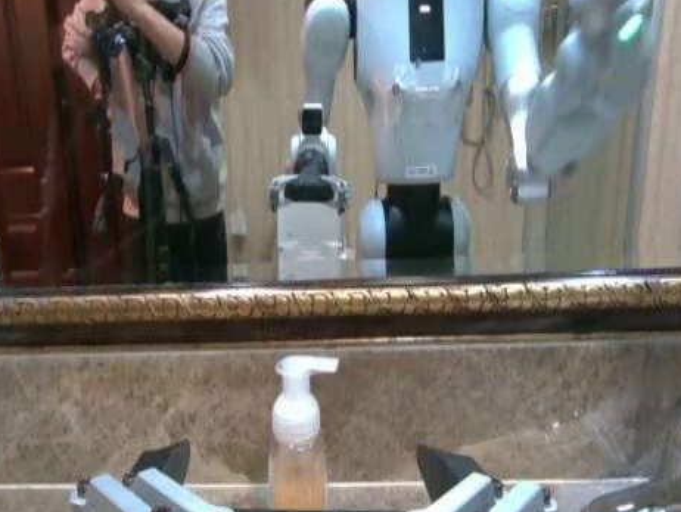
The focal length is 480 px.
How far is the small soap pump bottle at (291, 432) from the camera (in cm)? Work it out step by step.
Actual size ≈ 4.1 cm
Opposite edges: (272, 431), (321, 435)
Size in pixels = √((321 - 272)² + (435 - 431)²) = 49 px
Distance from the camera = focal length · actual size / size in pixels = 480 · 4.1 / 49 = 40.2 cm
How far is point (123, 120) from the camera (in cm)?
142.3
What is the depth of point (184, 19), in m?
1.33
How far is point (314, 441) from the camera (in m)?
0.40
